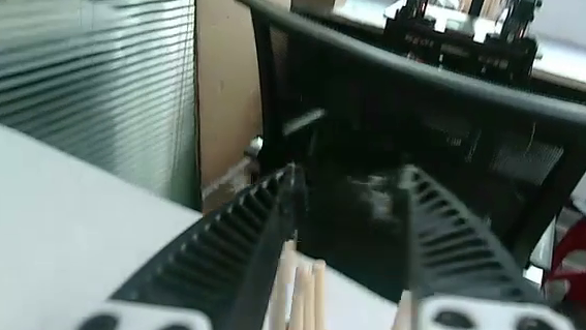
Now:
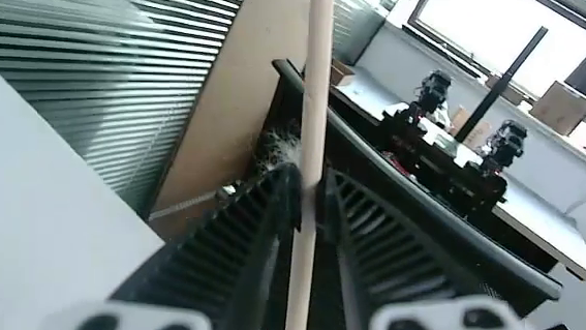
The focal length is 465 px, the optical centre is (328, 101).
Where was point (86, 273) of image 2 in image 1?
[114, 266]
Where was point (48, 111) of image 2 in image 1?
[55, 134]
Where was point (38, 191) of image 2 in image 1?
[44, 207]
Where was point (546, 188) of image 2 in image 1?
[580, 33]
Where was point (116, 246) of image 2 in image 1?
[139, 231]
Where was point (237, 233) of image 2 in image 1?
on the gripper
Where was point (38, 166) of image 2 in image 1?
[37, 183]
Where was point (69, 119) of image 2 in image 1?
[81, 134]
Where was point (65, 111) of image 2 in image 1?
[73, 128]
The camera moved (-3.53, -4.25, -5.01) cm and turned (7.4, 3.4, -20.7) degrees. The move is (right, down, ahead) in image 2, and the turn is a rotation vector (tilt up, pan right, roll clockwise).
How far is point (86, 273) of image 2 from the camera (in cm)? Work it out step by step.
Match in image 1: (114, 266)
Lens distortion: small
Corrected for the turn = (114, 266) rotated by (-7.4, -3.4, 20.7) degrees = (9, 242)
Disparity in x = 9 - 86 = -77 px
Pixels from centre = 9 - 328 = -319 px
Depth = (focal length * move right - pixels from centre * move ahead) / disparity = (465 * (-3.53) - (-319) * (-5.01)) / (-77) = (-1641.45 - 1598.19) / (-77) = -3239.64 / (-77) = 42.1 cm
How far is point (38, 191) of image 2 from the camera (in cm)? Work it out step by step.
Match in image 1: (44, 207)
Lens distortion: small
Corrected for the turn = (44, 207) rotated by (-7.4, -3.4, 20.7) degrees = (-34, 155)
Disparity in x = -34 - 38 = -72 px
Pixels from centre = -34 - 328 = -362 px
Depth = (focal length * move right - pixels from centre * move ahead) / disparity = (465 * (-3.53) - (-362) * (-5.01)) / (-72) = (-1641.45 - 1813.62) / (-72) = -3455.07 / (-72) = 48.0 cm
